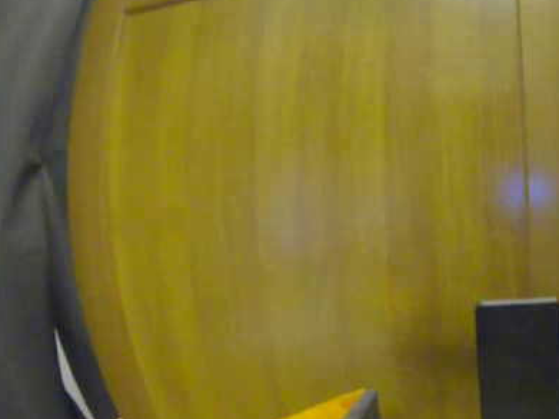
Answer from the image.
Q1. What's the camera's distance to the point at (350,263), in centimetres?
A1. 20.0

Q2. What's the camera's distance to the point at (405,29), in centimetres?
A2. 18.4

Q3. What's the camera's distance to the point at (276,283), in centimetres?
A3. 21.4

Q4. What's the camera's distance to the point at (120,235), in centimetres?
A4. 24.1

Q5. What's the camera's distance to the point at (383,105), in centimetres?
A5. 19.0

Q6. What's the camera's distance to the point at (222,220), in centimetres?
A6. 22.1

